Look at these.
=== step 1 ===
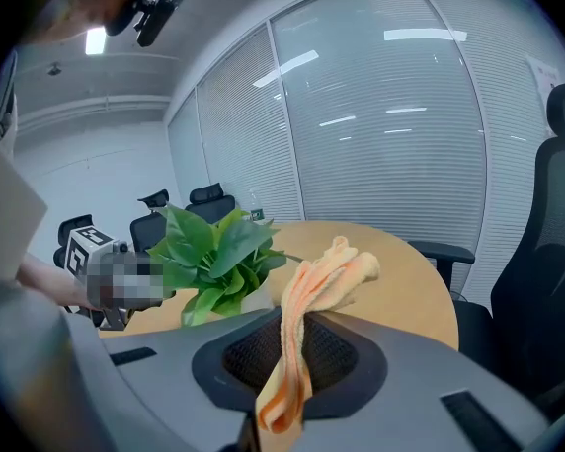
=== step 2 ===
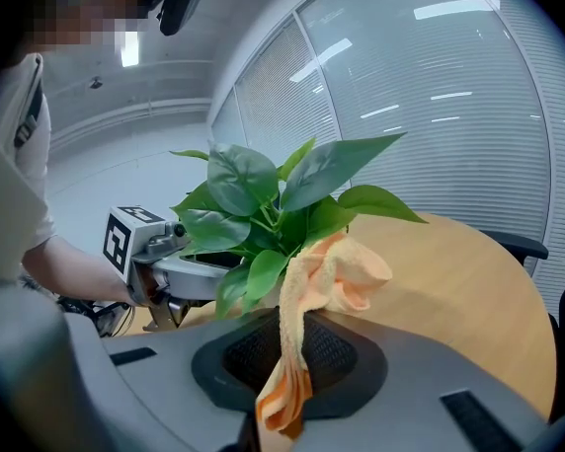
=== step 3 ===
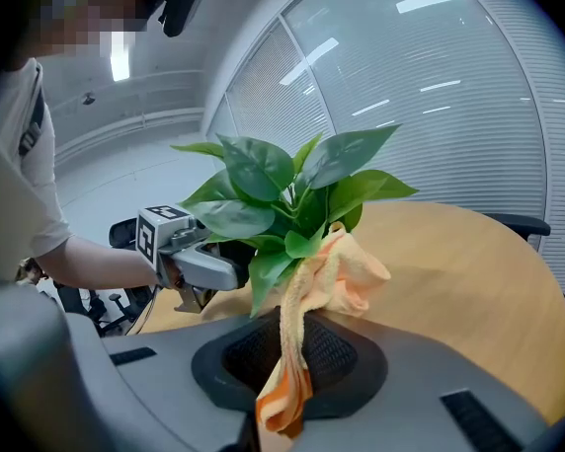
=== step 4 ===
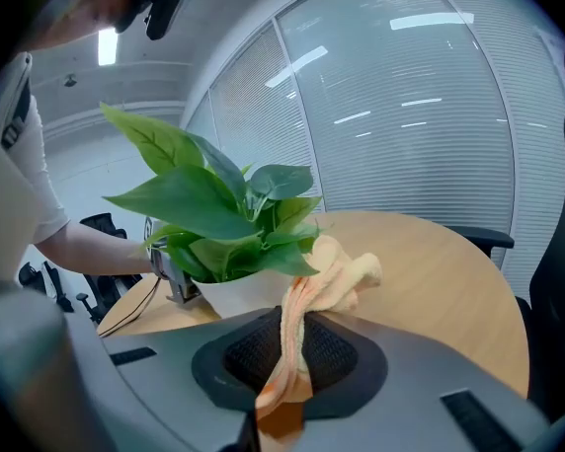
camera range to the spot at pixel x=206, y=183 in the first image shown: 161 centimetres.
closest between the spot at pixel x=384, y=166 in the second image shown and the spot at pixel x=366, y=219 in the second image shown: The spot at pixel x=366, y=219 in the second image shown.
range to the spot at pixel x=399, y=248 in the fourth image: 26 centimetres.
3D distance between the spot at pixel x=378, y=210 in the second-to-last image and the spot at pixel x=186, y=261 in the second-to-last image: 60 centimetres.
